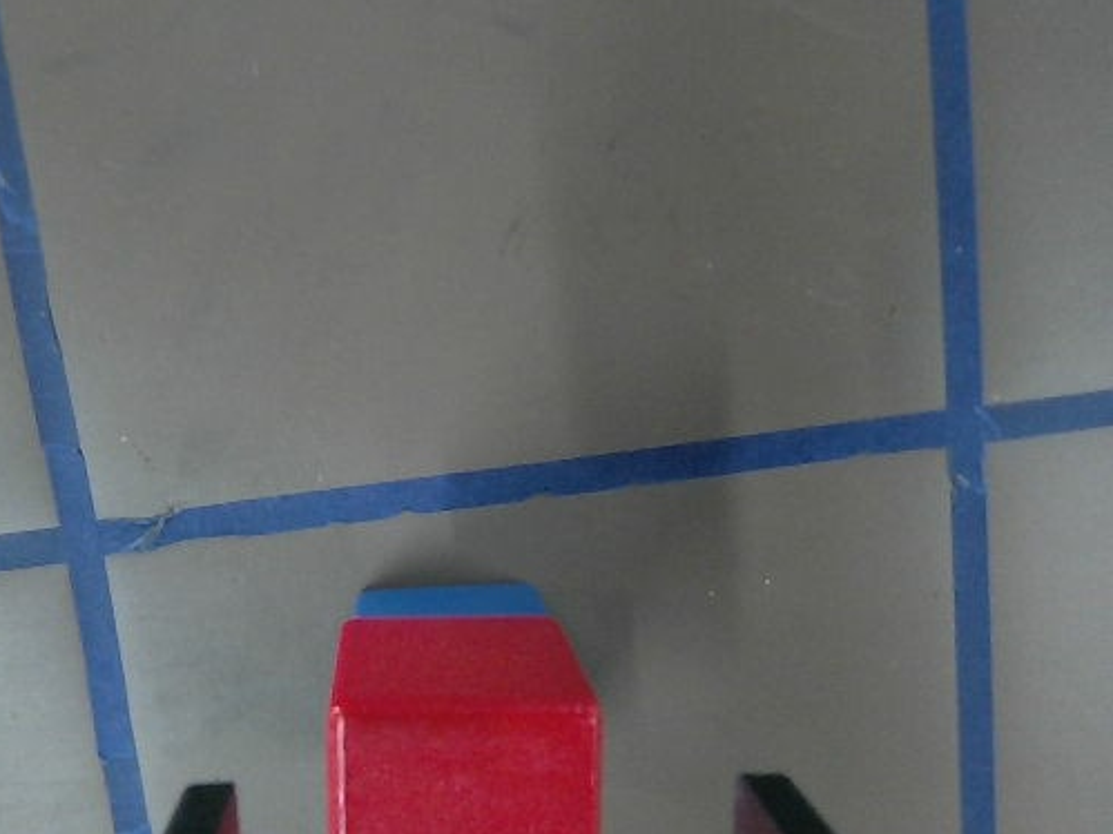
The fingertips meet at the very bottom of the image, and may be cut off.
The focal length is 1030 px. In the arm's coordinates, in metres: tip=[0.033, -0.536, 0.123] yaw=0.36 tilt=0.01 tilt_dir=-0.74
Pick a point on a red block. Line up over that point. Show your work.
Red block: at (462, 734)
Where the gripper would land: (474, 761)
Error right in the picture ~ -0.001 m
Error up in the picture ~ 0.005 m
Picture right, in the arm's axes = (cos(yaw), sin(yaw)) = (cos(0.36), sin(0.36)) = (0.936, 0.352)
Picture up, in the arm's axes = (-sin(yaw), cos(yaw)) = (-0.352, 0.936)
Move = error right * picture right + error up * picture up = -0.001 * (0.936, 0.352) + 0.005 * (-0.352, 0.936) = (-0.003, 0.004) m
New position = tip + move = (0.033, -0.536) + (-0.003, 0.004) = (0.030, -0.532) m
Length of the move = sqrt((-0.003)**2 + 0.004**2) = 0.005 m
Lined up to begin with (within 0.02 m)? 0.005 < 0.02, so yes
